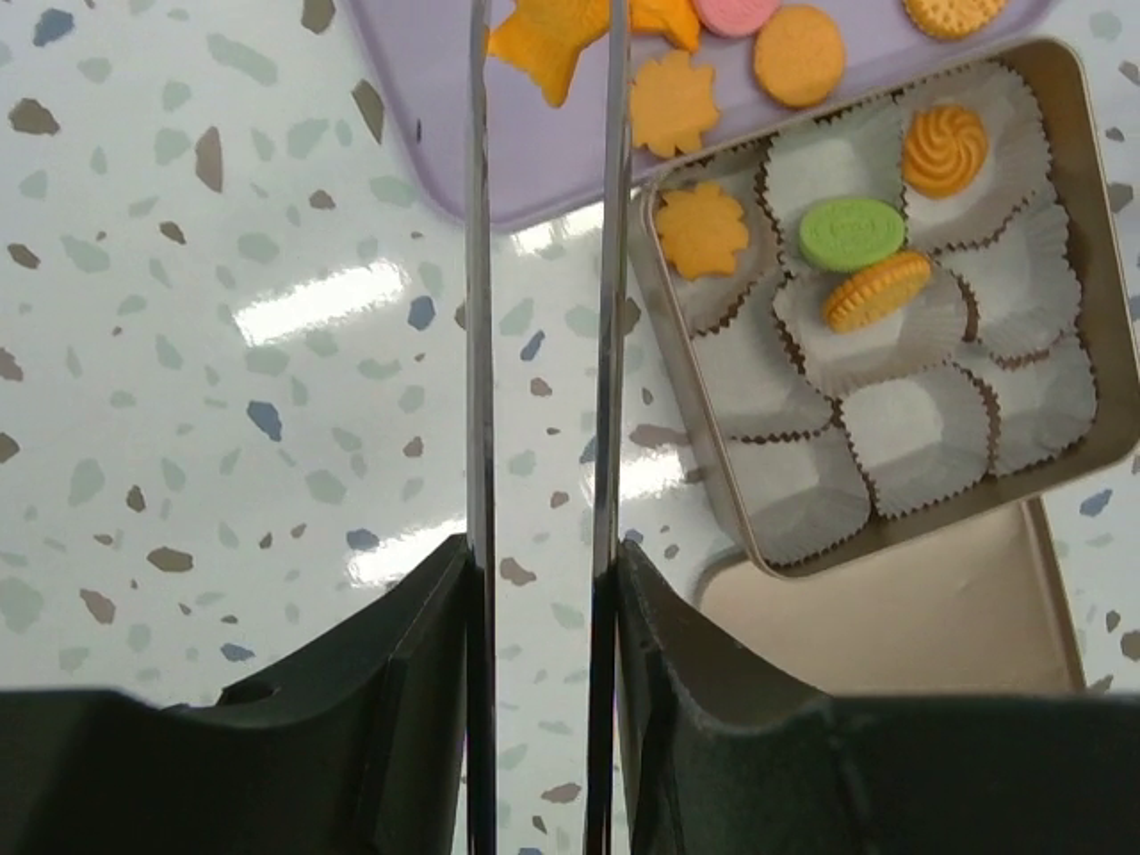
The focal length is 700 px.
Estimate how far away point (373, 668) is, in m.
0.079
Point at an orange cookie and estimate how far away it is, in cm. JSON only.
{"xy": [802, 54], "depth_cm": 30.5}
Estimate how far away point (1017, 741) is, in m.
0.033
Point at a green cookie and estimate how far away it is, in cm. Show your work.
Position in the image: (848, 236)
Endpoints: (798, 235), (903, 235)
Size in the image = 903 - 798 = 105 px
Actual size ≈ 4.4 cm
Distance = focal length · actual size / size in the image = 700 · 4.4 / 105 = 29.3 cm
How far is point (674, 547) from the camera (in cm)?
35.2
